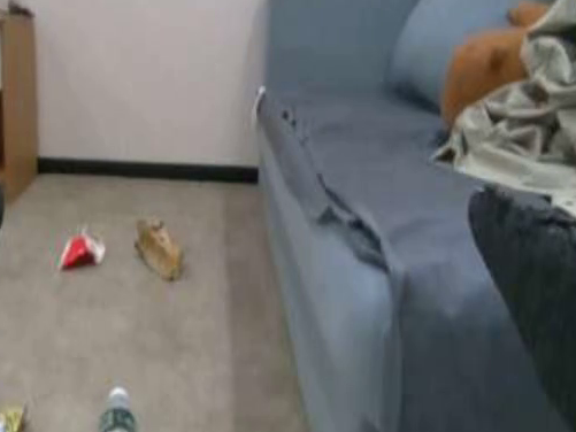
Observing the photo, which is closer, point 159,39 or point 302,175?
point 302,175

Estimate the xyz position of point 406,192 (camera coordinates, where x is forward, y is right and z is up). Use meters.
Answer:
(0.826, 0.161, 0.025)

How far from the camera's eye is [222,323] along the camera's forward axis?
3.971ft

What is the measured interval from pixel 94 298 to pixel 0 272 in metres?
0.259

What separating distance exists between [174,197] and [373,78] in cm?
72.0

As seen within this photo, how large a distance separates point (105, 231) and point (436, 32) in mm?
983

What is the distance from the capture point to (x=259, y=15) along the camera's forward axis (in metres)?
1.995

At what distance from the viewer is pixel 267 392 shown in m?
1.025

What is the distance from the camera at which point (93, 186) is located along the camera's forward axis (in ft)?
6.266

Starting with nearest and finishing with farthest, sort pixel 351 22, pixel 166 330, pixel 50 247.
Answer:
1. pixel 166 330
2. pixel 50 247
3. pixel 351 22

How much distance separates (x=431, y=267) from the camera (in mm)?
592

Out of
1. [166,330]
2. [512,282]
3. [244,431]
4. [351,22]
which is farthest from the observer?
[351,22]

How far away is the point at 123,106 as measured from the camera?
6.525 ft

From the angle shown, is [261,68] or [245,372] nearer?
[245,372]

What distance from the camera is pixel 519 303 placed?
0.381 feet

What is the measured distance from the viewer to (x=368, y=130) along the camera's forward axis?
3.908 feet

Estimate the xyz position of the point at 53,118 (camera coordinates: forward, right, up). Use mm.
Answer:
(1960, -863, 269)

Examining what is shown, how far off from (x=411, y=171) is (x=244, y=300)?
0.527 metres

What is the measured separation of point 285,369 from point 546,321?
101.5 cm

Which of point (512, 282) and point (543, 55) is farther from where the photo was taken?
point (543, 55)

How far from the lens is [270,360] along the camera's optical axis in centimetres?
111.6

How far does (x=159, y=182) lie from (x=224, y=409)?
3.814ft

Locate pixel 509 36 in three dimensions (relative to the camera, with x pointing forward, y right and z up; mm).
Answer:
(1056, 379, 236)
